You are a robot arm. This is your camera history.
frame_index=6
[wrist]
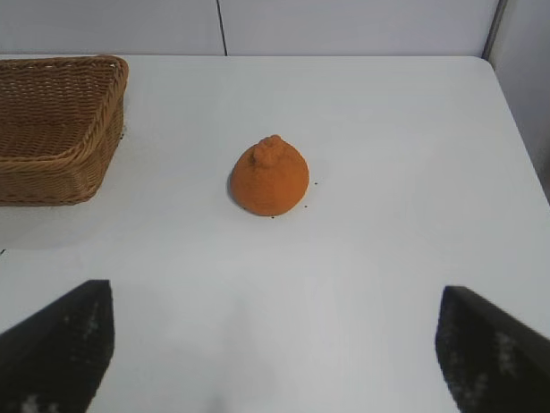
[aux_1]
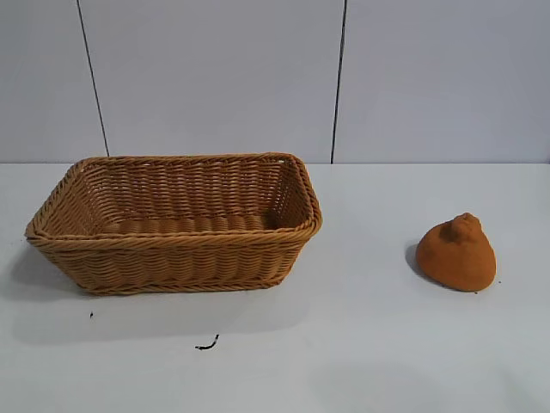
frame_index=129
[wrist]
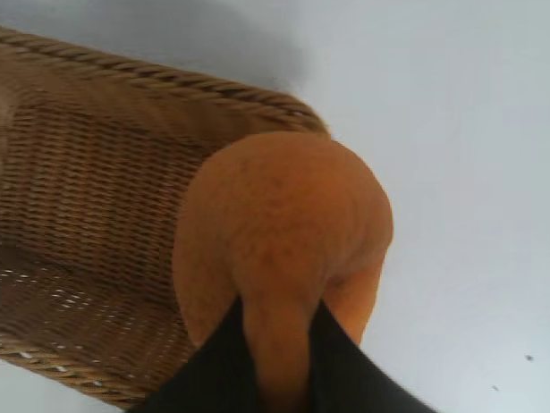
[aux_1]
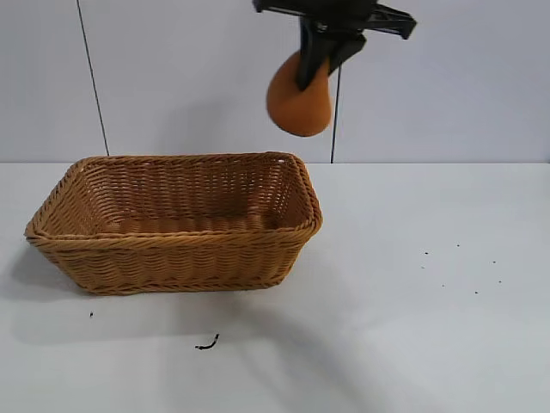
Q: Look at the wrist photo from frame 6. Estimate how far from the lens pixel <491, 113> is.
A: 22.8 inches
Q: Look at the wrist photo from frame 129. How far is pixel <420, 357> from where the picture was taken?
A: 12.4 inches
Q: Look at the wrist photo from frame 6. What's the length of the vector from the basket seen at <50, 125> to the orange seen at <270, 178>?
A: 12.4 inches
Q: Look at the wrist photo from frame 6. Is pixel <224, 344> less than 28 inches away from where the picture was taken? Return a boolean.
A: true
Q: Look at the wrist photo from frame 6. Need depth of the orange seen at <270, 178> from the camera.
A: 17.9 inches
